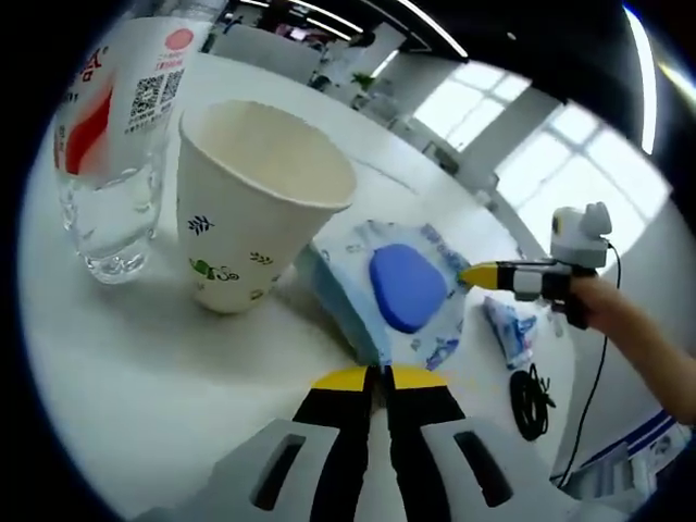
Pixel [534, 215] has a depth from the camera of 192.7cm.
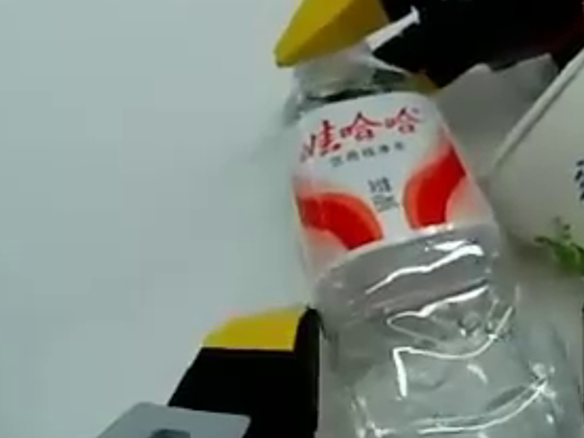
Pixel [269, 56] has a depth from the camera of 22.4cm.
